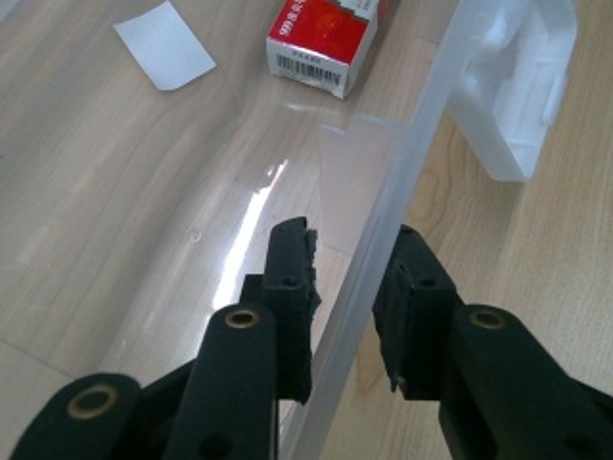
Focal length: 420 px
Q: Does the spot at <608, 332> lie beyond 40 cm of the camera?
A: nope
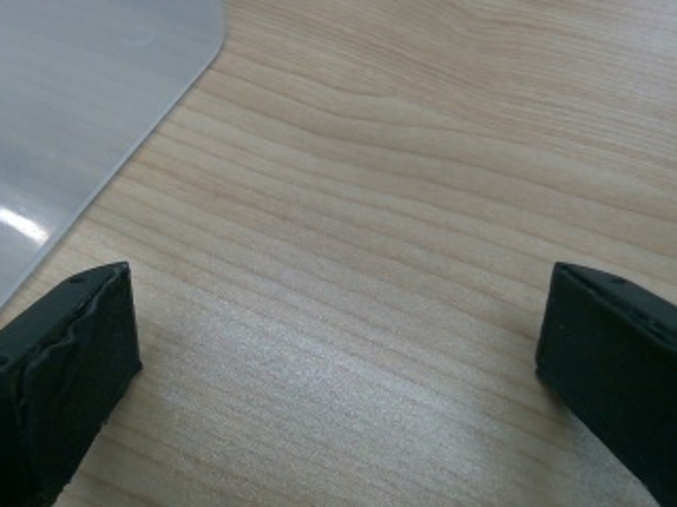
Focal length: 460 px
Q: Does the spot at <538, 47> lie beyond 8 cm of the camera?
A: yep
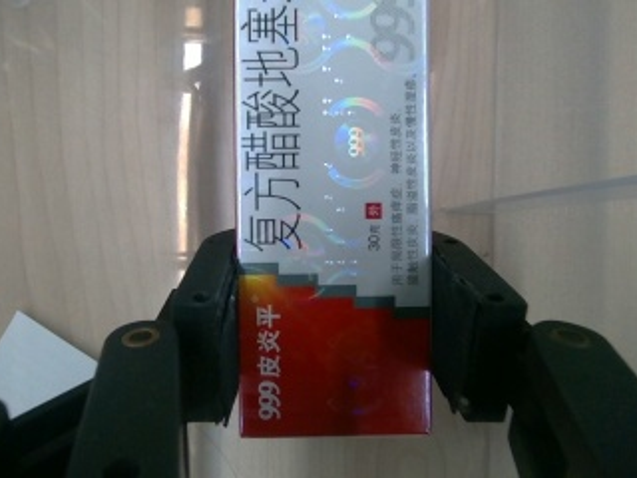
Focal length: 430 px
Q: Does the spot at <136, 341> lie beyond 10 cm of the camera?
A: nope
